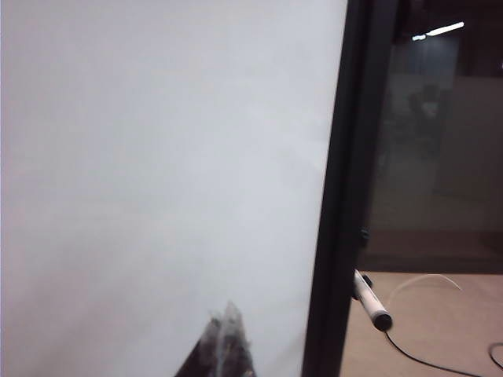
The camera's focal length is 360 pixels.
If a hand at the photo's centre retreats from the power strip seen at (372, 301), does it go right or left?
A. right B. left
B
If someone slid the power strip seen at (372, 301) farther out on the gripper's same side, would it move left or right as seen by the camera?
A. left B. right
B
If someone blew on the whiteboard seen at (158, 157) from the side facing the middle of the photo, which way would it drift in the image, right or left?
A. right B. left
B
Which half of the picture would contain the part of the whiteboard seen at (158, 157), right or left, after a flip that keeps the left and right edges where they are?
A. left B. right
A
